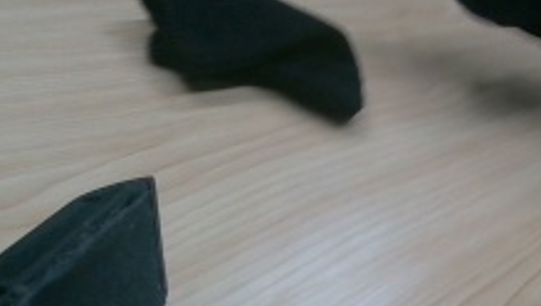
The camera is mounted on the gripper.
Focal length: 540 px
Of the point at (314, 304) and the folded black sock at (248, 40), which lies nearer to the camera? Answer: point at (314, 304)
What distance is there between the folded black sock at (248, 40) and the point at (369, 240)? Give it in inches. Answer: 4.6
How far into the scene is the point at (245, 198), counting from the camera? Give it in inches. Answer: 8.2
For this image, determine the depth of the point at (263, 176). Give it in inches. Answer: 8.6
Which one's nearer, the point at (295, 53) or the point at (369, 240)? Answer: point at (369, 240)
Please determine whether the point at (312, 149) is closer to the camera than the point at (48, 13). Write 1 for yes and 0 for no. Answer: 1
